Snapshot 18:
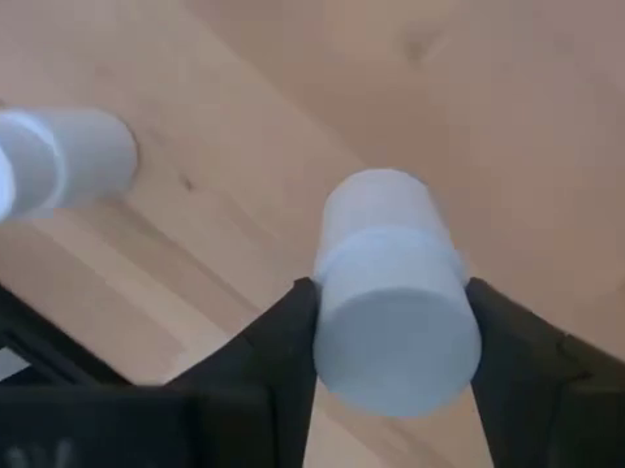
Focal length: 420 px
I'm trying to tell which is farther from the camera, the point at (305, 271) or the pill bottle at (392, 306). the point at (305, 271)
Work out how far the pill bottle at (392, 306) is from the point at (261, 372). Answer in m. 0.025 m
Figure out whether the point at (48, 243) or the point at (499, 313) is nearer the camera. the point at (499, 313)
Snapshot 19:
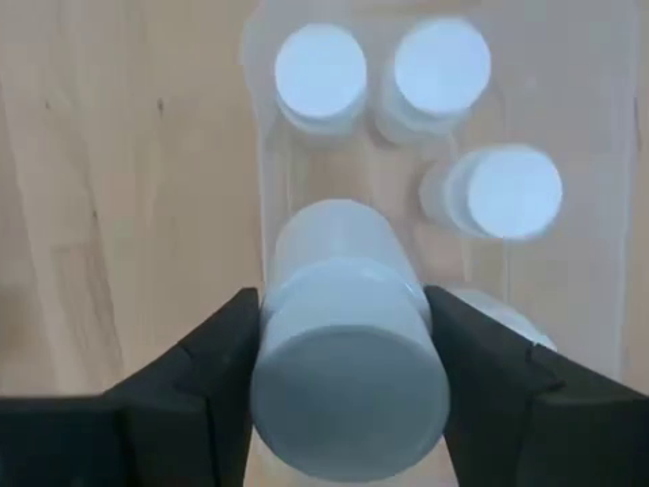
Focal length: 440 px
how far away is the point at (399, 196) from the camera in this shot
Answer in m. 0.240 m
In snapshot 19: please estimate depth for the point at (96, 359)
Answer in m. 0.253 m
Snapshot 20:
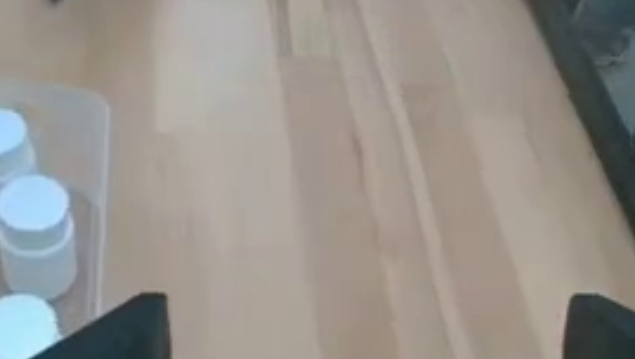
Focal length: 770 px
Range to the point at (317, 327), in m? 0.451 m
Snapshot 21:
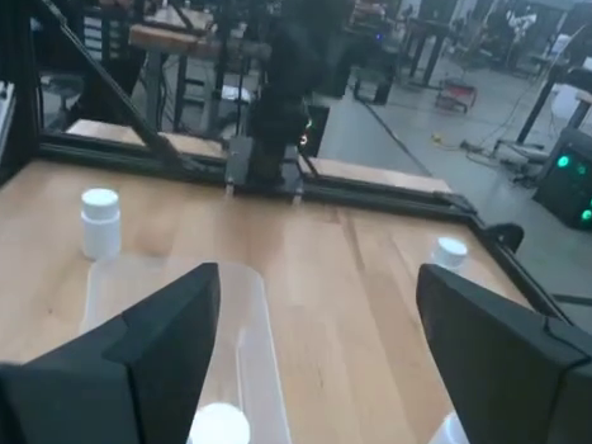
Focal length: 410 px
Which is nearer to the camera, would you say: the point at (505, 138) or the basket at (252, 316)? the basket at (252, 316)
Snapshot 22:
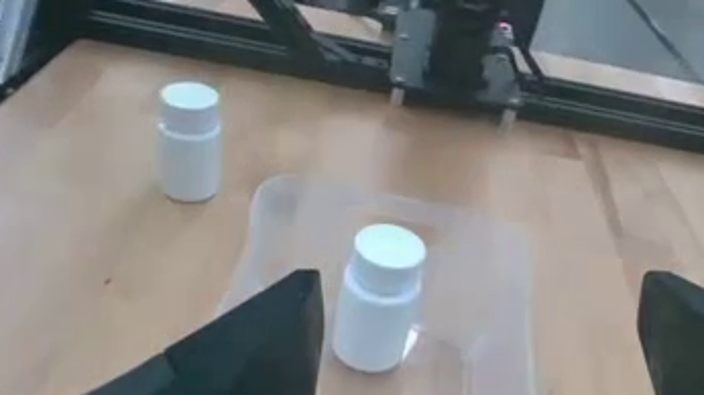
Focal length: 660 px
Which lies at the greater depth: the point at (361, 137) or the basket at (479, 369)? the point at (361, 137)
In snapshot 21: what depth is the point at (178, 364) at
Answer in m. 0.074 m
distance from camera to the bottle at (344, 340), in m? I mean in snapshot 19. 0.072 m
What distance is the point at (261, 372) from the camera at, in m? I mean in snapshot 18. 0.062 m
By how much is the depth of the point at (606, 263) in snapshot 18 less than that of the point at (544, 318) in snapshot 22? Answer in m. 0.226 m
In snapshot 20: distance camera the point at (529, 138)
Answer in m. 0.593 m
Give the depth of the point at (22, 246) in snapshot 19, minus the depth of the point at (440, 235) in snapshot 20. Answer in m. -0.266 m
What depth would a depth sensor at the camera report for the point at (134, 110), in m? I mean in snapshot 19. 0.238 m
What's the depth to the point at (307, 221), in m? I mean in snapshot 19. 0.120 m
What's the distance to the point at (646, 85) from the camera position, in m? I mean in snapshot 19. 0.232 m
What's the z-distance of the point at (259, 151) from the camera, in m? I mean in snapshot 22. 0.512 m
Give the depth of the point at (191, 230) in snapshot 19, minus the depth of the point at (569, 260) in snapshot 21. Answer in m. -2.579 m
